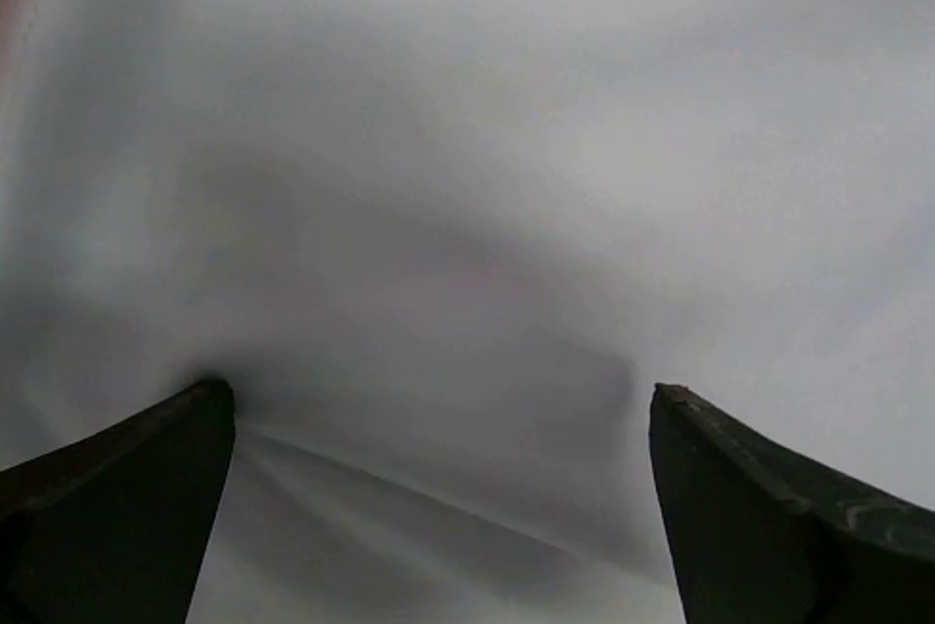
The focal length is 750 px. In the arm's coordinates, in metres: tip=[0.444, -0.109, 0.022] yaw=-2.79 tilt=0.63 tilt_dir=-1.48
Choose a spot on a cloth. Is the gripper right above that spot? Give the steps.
Cloth: at (446, 146)
Spot straight below the gripper: (430, 382)
Offset right in the picture ≈ 0.003 m
Offset up in the picture ≈ 0.049 m
Picture right, in the arm's axes = (cos(yaw), sin(yaw)) = (cos(-2.79), sin(-2.79)) = (-0.939, -0.344)
Picture up, in the arm's axes = (-sin(yaw), cos(yaw)) = (0.344, -0.939)
Move = offset right × picture right + offset up × picture up = 0.003 × (-0.939, -0.344) + 0.049 × (0.344, -0.939) = (0.014, -0.047) m
Target = tip + move = (0.444, -0.109) + (0.014, -0.047) = (0.458, -0.156) m
Length of the move = √(0.014² + (-0.047)²) = 0.049 m
Lined up (within 0.02 m)? 0.049 ≥ 0.02, so no
